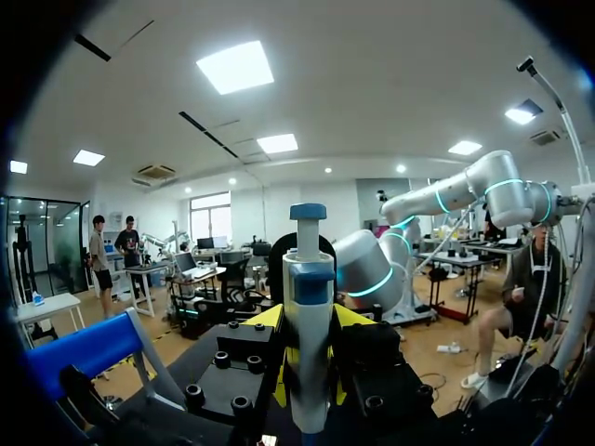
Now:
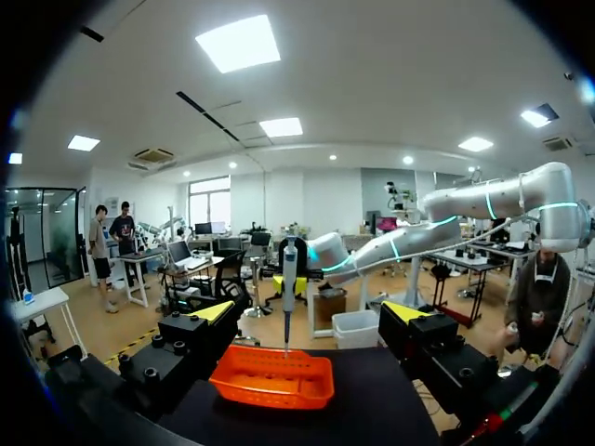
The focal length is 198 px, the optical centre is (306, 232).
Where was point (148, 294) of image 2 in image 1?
[154, 304]
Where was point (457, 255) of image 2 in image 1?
[449, 255]
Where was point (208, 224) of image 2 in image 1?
[210, 239]
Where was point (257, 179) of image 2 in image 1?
[256, 194]
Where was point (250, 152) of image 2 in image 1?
[249, 168]
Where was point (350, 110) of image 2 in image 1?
[341, 124]
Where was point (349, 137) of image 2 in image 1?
[342, 149]
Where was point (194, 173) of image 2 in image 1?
[195, 189]
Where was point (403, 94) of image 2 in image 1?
[390, 106]
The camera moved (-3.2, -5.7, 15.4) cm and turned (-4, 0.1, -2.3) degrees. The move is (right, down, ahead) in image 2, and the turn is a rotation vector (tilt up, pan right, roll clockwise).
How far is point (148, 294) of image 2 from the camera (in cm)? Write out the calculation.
Match in image 1: (154, 304)
Lens distortion: too large to triangulate
Depth by eye ≈ 250.8 cm
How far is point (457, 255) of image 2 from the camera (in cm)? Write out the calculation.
Match in image 1: (449, 255)
Lens distortion: too large to triangulate
Depth by eye ≈ 181.8 cm
